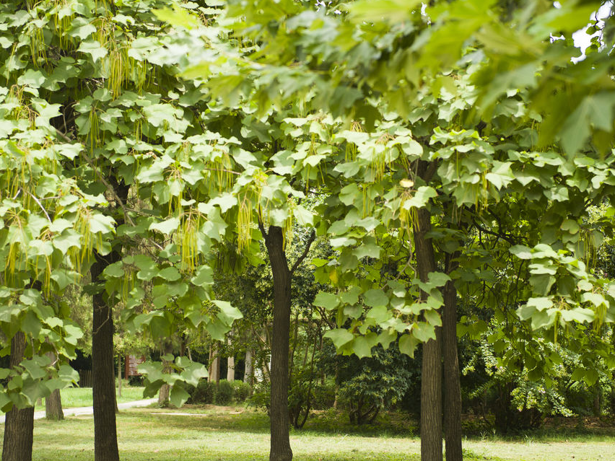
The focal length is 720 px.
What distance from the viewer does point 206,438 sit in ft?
57.3

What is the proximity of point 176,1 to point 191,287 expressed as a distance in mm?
3101

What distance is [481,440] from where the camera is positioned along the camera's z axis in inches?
706

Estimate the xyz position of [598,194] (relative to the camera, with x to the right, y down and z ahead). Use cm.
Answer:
(243, -30, 606)

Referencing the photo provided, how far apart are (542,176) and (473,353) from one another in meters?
13.1

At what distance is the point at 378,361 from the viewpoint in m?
18.4

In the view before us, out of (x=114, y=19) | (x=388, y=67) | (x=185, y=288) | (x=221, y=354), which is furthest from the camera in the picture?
(x=221, y=354)

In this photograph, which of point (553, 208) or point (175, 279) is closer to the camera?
point (175, 279)

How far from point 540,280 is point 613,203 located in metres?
1.01

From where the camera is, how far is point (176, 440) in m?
16.8

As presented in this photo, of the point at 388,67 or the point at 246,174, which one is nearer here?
the point at 388,67

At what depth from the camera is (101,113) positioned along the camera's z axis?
6.34 meters

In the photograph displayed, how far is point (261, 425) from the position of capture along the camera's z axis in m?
21.6

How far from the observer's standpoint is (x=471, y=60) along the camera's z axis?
106 inches

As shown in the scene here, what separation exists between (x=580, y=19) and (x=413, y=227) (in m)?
5.49

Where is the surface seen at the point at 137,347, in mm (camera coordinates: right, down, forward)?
(-6573, 4521, 27681)

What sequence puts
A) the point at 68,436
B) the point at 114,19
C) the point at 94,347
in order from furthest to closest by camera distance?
1. the point at 68,436
2. the point at 94,347
3. the point at 114,19

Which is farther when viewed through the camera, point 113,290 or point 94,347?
point 94,347

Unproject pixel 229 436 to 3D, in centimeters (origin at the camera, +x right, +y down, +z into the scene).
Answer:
(-199, 523, 1818)

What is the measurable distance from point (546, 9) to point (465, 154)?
12.6 feet

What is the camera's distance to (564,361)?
16.8 metres

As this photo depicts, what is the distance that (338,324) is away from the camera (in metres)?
6.18

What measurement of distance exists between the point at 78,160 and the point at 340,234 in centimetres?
276
